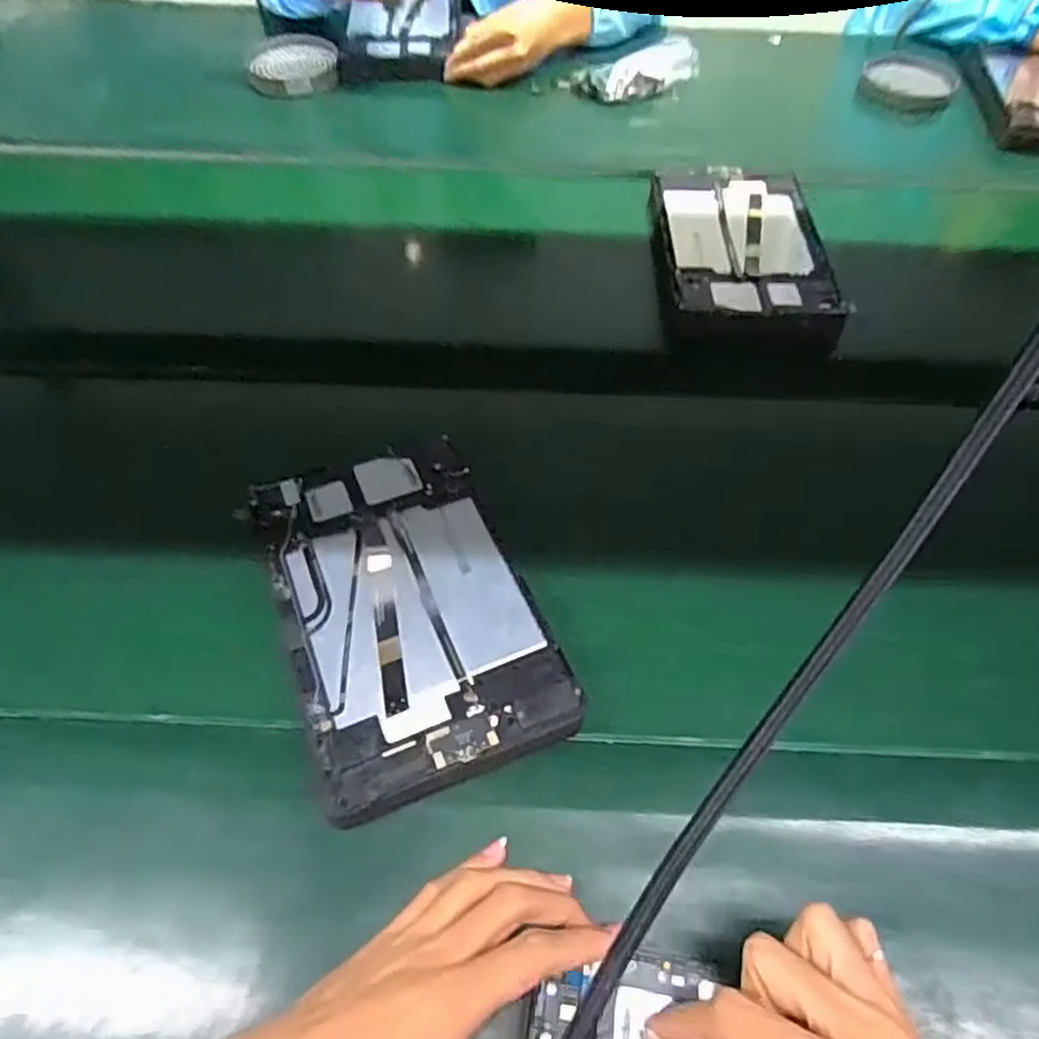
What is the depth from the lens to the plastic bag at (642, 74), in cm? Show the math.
Edge pixels: (581, 95), (698, 50)
Physical size across the view: about 15.4 cm
Size in the image = sqrt((698 - 581)^2 + (95 - 50)^2) = 125 px
Focal length: about 700 px
Depth = focal length * physical size / size in the image = 700 * 15.4 / 125 = 86.2 cm
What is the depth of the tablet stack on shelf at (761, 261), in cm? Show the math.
Edge pixels: (659, 306), (850, 306)
Physical size across the view: about 18.8 cm
Size in the image = 850 - 659 = 191 px
Depth = focal length * physical size / size in the image = 700 * 18.8 / 191 = 68.9 cm
